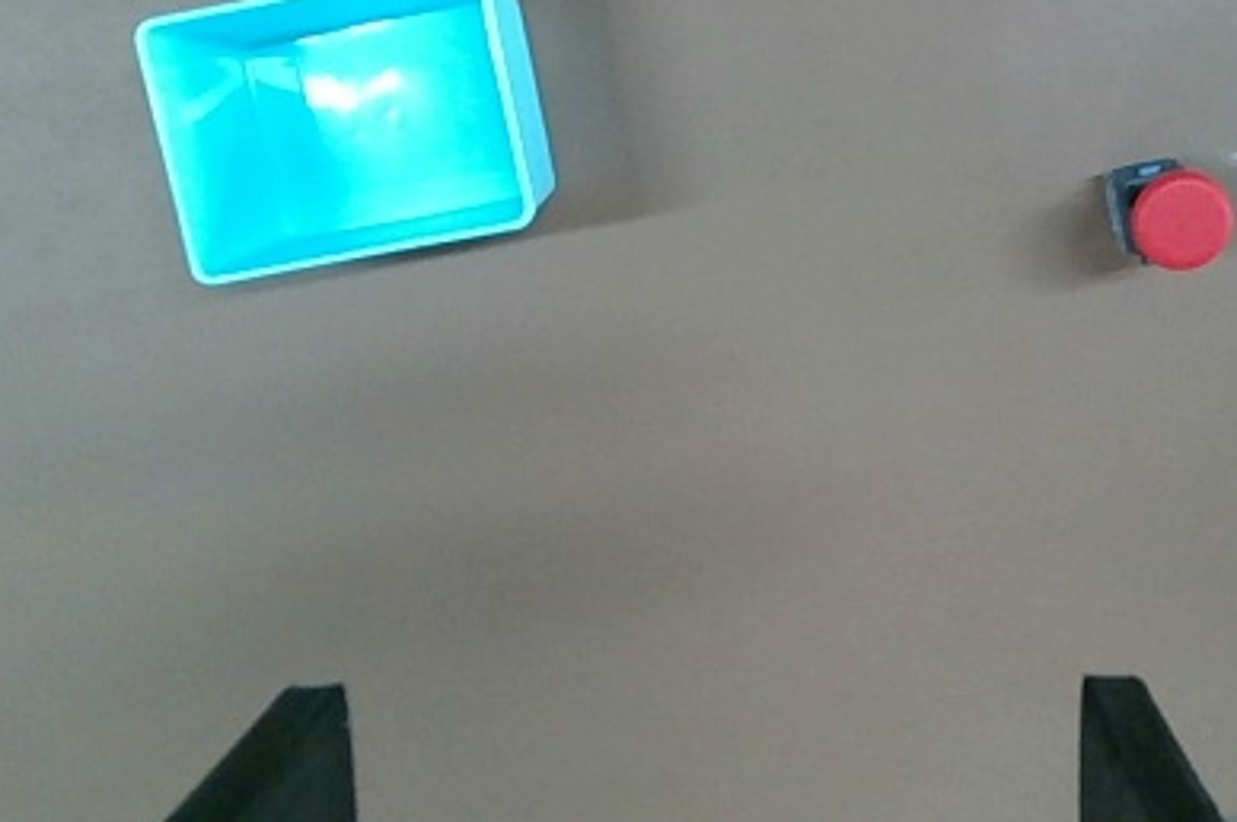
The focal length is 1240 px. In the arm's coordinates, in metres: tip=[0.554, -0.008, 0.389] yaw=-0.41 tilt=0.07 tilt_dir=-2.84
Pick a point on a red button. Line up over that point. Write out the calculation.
Red button: at (1184, 215)
Spot straight below the gripper: (823, 263)
Error right in the image ≈ 0.143 m
Error up in the image ≈ 0.028 m
Image right, in the arm's axes = (cos(yaw), sin(yaw)) = (cos(-0.41), sin(-0.41)) = (0.917, -0.399)
Image up, in the arm's axes = (-sin(yaw), cos(yaw)) = (0.399, 0.917)
Move = error right × image right + error up × image up = 0.143 × (0.917, -0.399) + 0.028 × (0.399, 0.917) = (0.142, -0.031) m
New position = tip + move = (0.554, -0.008) + (0.142, -0.031) = (0.696, -0.039) m
Length of the move = √(0.142² + (-0.031)²) = 0.145 m
Lined up before the move (within 0.02 m)? 0.145 ≥ 0.02, so no
